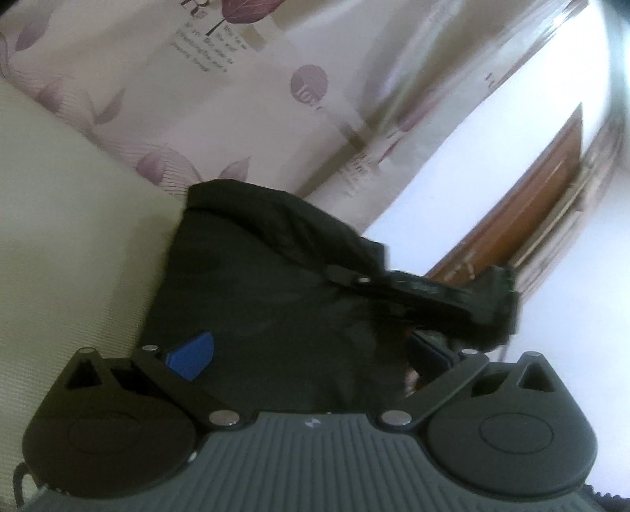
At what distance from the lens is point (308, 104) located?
0.500 metres

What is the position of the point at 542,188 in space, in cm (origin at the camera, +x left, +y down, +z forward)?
(-117.0, -40.4, 112.7)

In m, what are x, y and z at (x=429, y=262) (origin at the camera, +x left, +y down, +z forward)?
(-0.450, -0.020, 1.080)

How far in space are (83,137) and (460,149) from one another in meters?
0.946

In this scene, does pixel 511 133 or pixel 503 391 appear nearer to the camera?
pixel 503 391

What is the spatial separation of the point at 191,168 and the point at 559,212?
1.834m

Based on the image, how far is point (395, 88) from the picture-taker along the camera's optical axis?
0.529 metres

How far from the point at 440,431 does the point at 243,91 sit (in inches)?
20.77

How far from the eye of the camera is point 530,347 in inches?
58.31

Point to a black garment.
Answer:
(260, 284)

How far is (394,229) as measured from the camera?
2.843 feet

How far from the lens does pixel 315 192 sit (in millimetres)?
600

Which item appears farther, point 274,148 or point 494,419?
point 274,148

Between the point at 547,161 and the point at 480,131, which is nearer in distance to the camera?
the point at 480,131

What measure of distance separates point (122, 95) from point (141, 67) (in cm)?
5.5

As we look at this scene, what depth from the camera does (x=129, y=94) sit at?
0.346m

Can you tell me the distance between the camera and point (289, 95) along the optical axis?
1.554 ft

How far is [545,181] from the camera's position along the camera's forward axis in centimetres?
110.6
